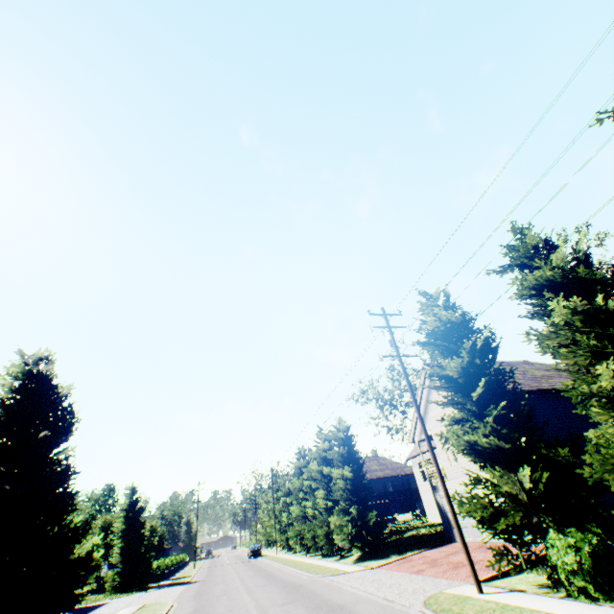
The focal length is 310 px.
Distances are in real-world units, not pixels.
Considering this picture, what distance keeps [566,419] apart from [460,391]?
9404 millimetres

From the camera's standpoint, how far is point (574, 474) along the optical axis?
1212 cm

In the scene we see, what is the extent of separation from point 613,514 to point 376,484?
53.2 metres

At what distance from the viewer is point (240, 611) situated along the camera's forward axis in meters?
14.2

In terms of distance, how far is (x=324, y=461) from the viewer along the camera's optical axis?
104 ft

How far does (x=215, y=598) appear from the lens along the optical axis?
18.9m

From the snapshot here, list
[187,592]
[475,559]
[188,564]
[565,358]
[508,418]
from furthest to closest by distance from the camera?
[188,564]
[187,592]
[475,559]
[508,418]
[565,358]

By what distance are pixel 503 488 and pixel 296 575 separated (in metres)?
20.1

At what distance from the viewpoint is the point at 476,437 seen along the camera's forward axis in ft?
37.8

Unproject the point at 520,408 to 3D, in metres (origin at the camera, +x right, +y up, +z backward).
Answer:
(7.99, -3.79, -11.48)

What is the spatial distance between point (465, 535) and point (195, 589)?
20825mm

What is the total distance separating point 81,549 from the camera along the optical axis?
55.5 feet

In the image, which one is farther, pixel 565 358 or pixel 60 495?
pixel 60 495

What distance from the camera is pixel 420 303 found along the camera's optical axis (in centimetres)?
1630

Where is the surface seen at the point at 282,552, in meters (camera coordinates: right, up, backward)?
(-3.97, -39.82, -49.88)

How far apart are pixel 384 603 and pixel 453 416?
7375 millimetres

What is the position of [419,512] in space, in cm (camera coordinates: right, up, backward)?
(1693, -3090, -4609)

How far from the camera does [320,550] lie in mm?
31109

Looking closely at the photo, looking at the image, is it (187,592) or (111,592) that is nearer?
(187,592)

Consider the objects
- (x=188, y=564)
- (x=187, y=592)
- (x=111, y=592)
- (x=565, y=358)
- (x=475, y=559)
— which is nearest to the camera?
(x=565, y=358)

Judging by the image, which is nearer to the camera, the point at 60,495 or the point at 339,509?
the point at 60,495

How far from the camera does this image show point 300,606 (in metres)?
13.2

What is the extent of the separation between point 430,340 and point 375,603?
1096 cm
